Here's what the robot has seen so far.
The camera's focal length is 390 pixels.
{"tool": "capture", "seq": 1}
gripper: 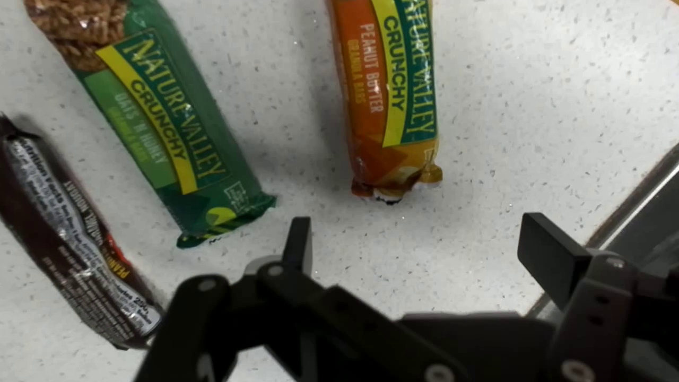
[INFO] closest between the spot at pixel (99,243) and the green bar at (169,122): The green bar at (169,122).
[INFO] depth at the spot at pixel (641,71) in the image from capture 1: 18.6 cm.
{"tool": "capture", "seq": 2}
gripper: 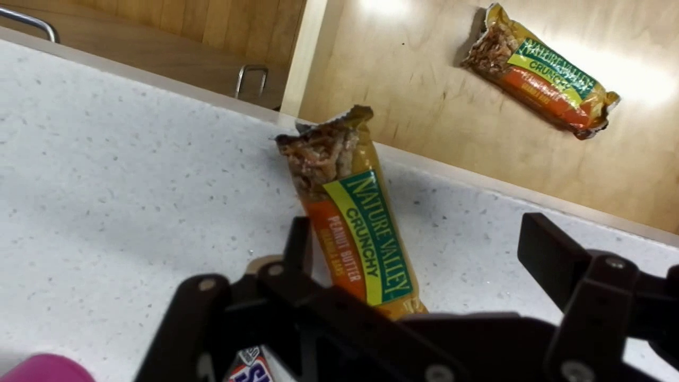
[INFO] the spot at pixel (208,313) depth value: 9.5 cm.
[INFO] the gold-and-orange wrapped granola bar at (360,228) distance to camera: 18.0 cm.
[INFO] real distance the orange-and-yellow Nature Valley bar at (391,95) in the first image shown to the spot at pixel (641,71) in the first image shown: 12.8 cm.
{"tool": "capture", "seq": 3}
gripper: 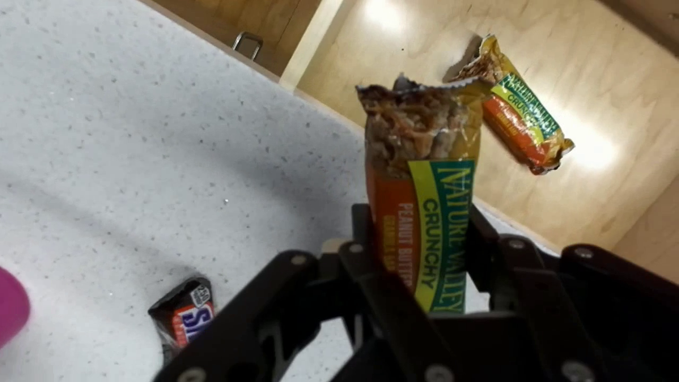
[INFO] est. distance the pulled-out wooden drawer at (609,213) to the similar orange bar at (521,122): 14.3 cm.
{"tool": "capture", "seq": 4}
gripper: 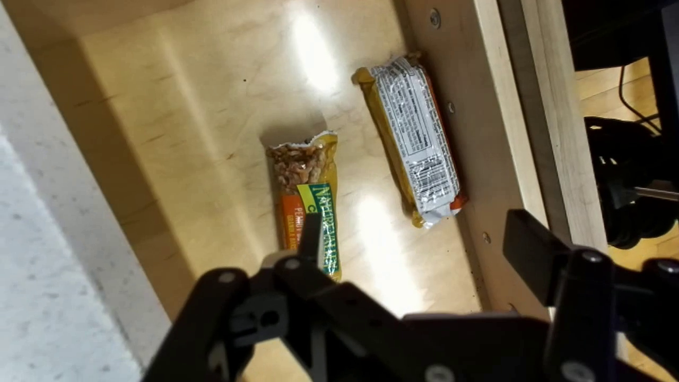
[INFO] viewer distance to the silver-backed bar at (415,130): 26.9 cm.
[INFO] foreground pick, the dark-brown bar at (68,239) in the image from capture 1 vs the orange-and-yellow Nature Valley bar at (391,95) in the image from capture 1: The orange-and-yellow Nature Valley bar.
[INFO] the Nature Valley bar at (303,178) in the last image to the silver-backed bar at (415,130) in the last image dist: 8.5 cm.
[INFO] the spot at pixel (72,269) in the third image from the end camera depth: 22.9 cm.
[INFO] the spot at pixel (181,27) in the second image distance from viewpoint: 101.9 cm.
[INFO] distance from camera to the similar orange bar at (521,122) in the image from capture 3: 33.3 cm.
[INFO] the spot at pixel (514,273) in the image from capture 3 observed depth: 10.2 cm.
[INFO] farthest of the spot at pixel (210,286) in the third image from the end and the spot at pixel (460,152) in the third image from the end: The spot at pixel (460,152) in the third image from the end.
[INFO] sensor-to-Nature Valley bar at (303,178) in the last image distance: 26.3 cm.
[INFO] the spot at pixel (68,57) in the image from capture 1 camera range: 15.1 cm.
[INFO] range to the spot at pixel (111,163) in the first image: 19.2 cm.
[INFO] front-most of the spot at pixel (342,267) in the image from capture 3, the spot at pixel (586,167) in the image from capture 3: The spot at pixel (342,267) in the image from capture 3.
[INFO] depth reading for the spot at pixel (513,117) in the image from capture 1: 19.3 cm.
